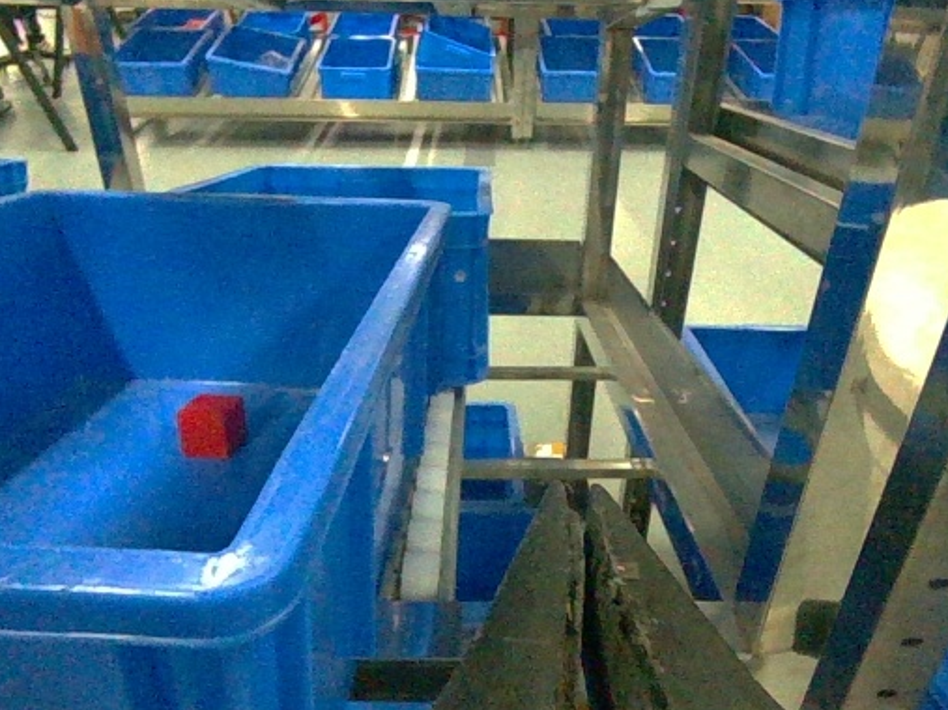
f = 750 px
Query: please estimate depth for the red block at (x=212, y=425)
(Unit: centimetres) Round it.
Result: 54 cm, roughly.
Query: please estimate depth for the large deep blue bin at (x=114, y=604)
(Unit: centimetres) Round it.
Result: 17 cm, roughly.
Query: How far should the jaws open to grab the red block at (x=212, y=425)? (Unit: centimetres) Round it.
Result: Best guess: 5 cm.
